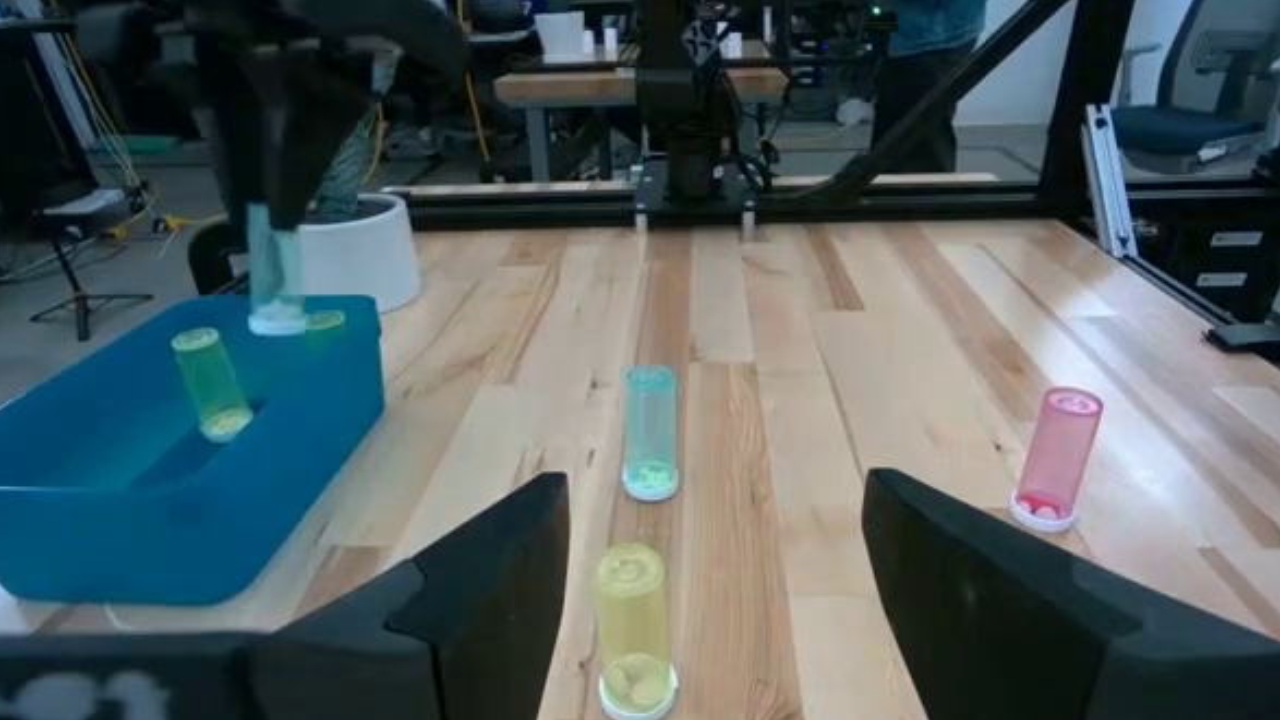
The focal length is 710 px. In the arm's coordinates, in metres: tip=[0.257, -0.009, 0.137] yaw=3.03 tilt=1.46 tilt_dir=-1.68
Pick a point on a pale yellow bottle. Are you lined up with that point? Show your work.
Pale yellow bottle: pixel (635, 633)
Going straight down, the gripper lands: below the image
Offset right in the image ≈ -0.021 m
Offset up in the image ≈ 0.077 m
Image right, in the arm's axes = (cos(yaw), sin(yaw)) = (cos(3.03), sin(3.03)) = (-0.994, 0.111)
Image up, in the arm's axes = (-sin(yaw), cos(yaw)) = (-0.111, -0.994)
Move = offset right · image right + offset up · image up = -0.021 · (-0.994, 0.111) + 0.077 · (-0.111, -0.994) = (0.012, -0.079) m
New position = tip + move = (0.257, -0.009) + (0.012, -0.079) = (0.269, -0.088) m
Length of the move = √(0.012² + (-0.079)²) = 0.080 m
Lined up (within 0.02 m)? 0.080 ≥ 0.02, so no
